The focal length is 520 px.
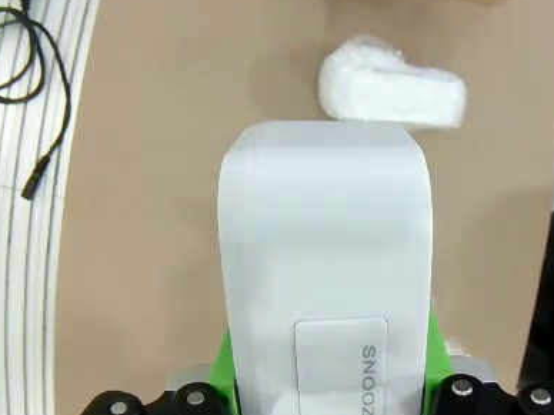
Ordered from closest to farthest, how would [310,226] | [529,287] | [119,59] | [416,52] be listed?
1. [310,226]
2. [119,59]
3. [416,52]
4. [529,287]

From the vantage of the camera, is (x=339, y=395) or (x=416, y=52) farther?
(x=416, y=52)

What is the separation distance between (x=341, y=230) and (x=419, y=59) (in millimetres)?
528

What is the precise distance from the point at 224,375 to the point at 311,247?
43 mm

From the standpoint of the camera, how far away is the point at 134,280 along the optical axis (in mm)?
559

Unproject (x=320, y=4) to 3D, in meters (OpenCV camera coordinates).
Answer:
(0.047, -0.231, 0.563)

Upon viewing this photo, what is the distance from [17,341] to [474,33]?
2.452 feet

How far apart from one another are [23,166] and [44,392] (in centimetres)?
32.6

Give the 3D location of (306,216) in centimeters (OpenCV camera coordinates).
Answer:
(0.6, 0.2, 11.3)

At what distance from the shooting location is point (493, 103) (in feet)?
1.978

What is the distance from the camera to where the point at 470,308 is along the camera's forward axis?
620 millimetres

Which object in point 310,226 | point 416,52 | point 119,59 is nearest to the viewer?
point 310,226

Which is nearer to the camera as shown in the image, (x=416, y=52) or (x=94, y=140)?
(x=94, y=140)

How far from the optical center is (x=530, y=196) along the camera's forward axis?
2.037 ft

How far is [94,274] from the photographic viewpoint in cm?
55.2

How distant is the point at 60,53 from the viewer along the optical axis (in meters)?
0.644

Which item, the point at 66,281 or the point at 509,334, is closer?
the point at 66,281

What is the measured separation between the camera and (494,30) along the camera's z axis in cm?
59.6

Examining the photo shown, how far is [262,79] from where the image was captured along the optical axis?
561 mm

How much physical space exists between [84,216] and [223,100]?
197mm

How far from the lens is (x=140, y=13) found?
536 mm

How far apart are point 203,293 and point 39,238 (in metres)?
0.267

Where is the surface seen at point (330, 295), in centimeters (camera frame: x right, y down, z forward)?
(1.2, 2.0, 11.7)
